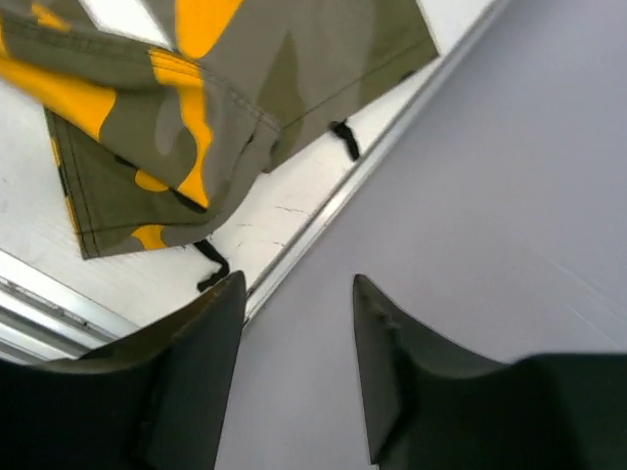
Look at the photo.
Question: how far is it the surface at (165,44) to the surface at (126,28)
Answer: Approximately 2.4cm.

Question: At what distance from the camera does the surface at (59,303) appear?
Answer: Approximately 28.4cm.

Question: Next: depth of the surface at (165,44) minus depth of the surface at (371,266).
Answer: Approximately -6.2cm.

